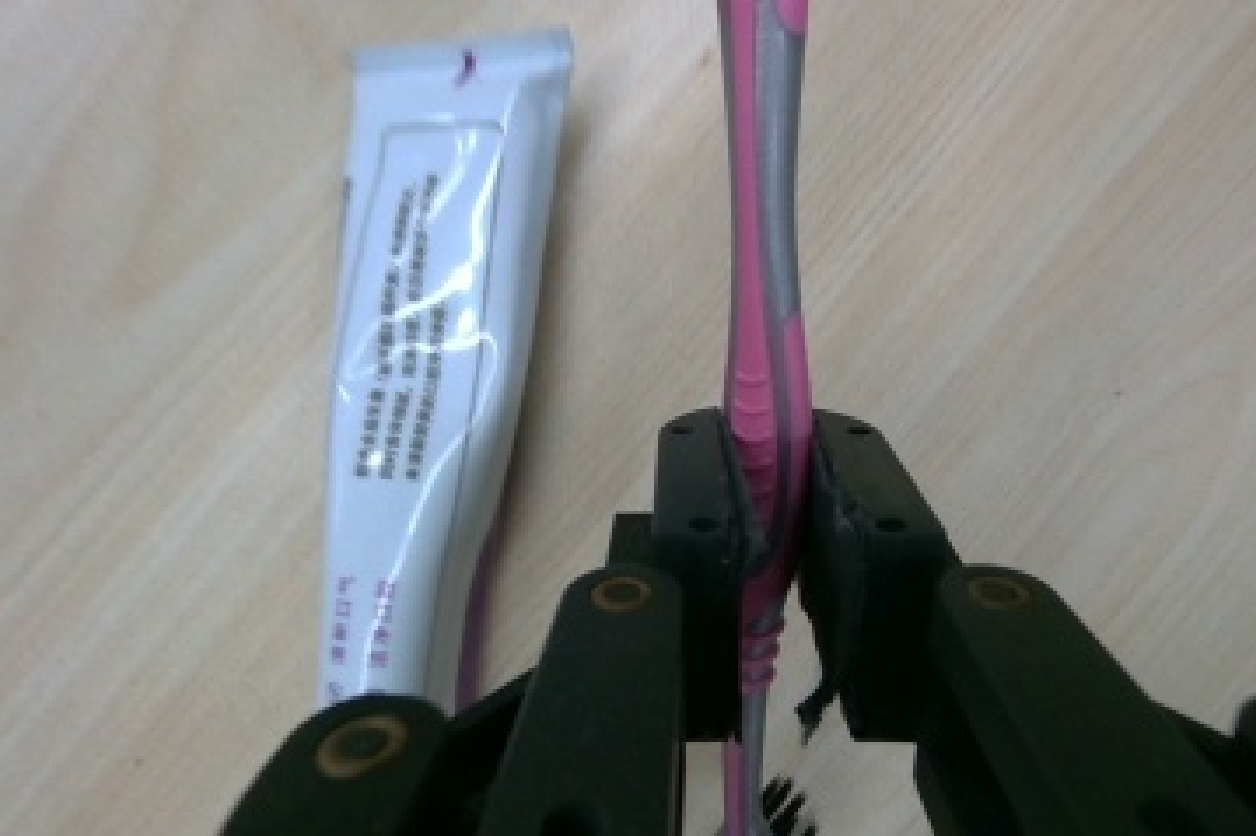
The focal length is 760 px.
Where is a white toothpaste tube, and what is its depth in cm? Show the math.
Pixel: (460, 103)
Edges: (336, 359), (521, 373)
Apparent size = sqrt((521 - 336)**2 + (373 - 359)**2) = 186 px
Physical size ~ 3.2 cm
Distance = focal length * physical size / apparent size = 760 * 3.2 / 186 = 13.1 cm
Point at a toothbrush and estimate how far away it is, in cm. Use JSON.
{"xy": [760, 92], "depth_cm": 7.2}
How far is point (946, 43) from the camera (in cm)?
15.1
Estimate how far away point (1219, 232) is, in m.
0.157
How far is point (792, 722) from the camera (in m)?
0.156
